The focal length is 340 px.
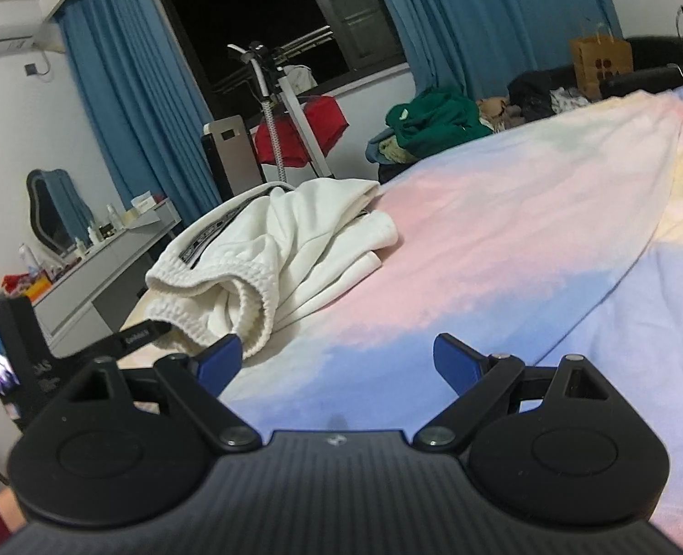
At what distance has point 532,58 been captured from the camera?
1276 mm

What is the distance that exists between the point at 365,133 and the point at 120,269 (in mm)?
1422

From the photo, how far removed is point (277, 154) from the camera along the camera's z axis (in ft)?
3.992

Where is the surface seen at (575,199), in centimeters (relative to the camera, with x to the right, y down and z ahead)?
(29.2, -9.4, 34.4)

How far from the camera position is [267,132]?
1.347m

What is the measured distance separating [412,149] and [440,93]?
36.8cm

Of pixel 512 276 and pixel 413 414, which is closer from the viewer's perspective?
pixel 413 414

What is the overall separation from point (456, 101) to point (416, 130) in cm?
25.4

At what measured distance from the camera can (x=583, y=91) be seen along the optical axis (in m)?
1.196

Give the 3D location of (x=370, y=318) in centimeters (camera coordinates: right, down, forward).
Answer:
(2.9, 4.1, 34.5)

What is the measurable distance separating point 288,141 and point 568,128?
111.0cm

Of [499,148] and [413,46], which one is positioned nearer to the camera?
[499,148]

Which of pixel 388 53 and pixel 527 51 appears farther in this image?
pixel 388 53

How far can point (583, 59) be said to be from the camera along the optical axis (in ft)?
3.473

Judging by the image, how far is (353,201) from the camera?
1.679 feet

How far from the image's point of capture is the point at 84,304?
113.8 centimetres

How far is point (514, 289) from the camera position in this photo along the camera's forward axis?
0.927 feet

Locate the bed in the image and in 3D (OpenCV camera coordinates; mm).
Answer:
[493, 267], at (153, -9, 322)
